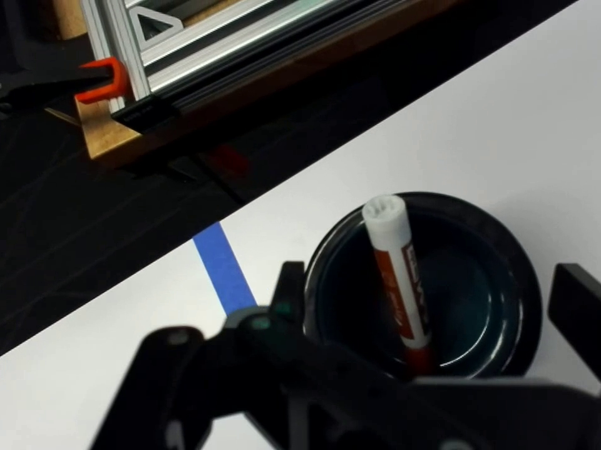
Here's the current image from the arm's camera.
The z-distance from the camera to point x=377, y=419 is 7.6 centimetres.
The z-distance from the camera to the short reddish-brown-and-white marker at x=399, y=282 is 20.6 centimetres.
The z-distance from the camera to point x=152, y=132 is 39.5 centimetres.
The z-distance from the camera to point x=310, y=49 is 34.8 centimetres.
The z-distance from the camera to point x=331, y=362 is 9.3 centimetres.
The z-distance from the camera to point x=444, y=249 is 25.7 centimetres.
